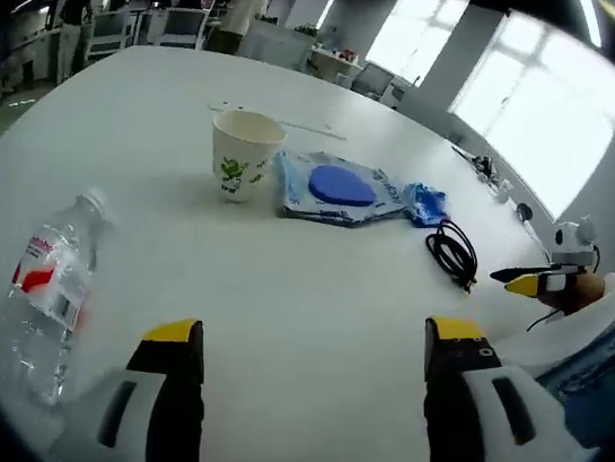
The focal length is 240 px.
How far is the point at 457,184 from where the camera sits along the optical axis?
0.657 m

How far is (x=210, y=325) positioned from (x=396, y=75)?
3.931 meters

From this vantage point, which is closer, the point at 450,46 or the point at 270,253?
the point at 270,253

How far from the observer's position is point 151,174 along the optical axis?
0.732ft

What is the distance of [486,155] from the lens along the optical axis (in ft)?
5.905

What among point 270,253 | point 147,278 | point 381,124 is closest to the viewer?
point 147,278

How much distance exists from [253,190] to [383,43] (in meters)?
4.471

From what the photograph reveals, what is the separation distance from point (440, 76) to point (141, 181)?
324.0 cm

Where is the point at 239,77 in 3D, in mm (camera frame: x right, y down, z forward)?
(-193, -424, 545)

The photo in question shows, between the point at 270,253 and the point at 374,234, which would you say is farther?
the point at 374,234

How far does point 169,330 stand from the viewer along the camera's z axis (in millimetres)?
87

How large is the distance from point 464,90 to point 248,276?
2978 mm

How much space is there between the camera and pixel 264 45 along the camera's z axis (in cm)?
119.0

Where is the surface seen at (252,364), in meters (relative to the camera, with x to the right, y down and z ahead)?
(-0.041, 0.098, 0.152)

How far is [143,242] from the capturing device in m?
0.174

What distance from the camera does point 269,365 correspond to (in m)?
0.156

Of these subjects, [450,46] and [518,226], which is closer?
[518,226]

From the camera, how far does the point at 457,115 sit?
2.061 metres

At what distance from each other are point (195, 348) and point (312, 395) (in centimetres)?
11.2

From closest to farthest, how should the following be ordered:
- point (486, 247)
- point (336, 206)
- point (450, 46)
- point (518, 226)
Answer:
point (336, 206) → point (486, 247) → point (518, 226) → point (450, 46)

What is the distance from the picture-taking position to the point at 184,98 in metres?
0.359

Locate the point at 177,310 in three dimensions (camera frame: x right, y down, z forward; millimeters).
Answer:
(-98, 61, 155)

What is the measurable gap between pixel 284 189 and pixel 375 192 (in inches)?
6.47
